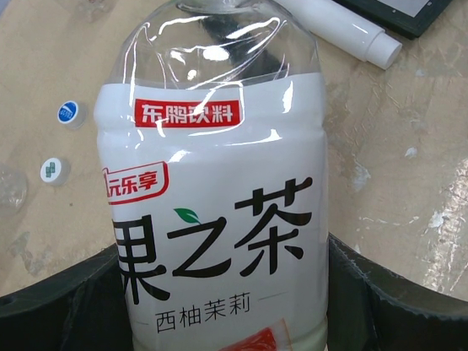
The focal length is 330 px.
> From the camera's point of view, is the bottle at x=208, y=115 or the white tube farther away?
white tube
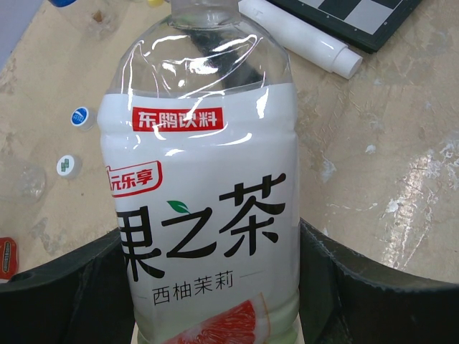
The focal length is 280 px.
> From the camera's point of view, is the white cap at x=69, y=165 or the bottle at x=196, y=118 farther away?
white cap
